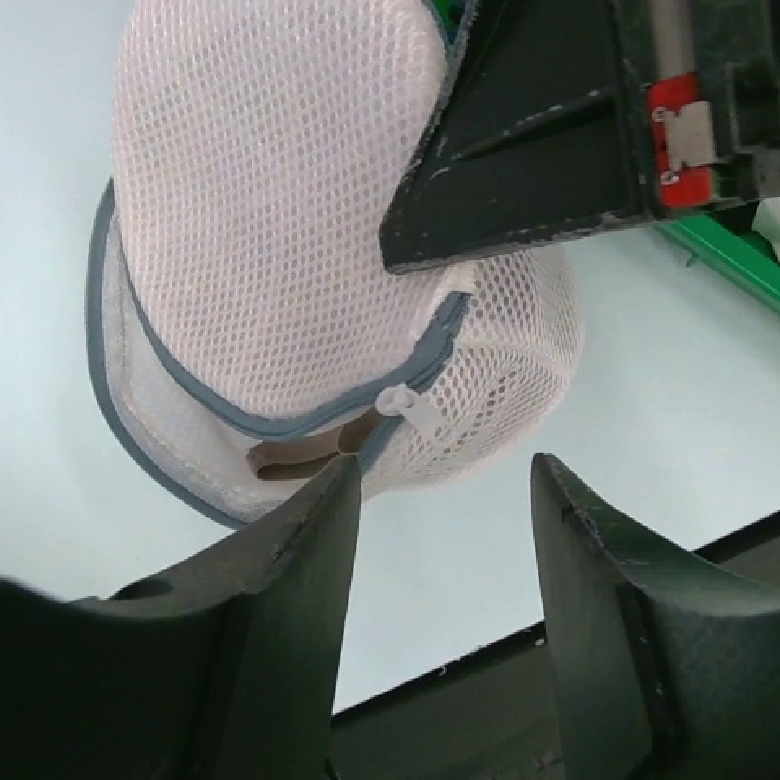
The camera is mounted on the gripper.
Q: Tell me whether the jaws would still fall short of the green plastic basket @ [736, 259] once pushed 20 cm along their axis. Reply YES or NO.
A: NO.
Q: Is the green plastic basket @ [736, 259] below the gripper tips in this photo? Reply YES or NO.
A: NO.
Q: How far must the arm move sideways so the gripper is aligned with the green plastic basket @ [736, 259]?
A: Right 12.0 cm.
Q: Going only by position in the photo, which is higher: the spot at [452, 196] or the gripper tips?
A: The spot at [452, 196].
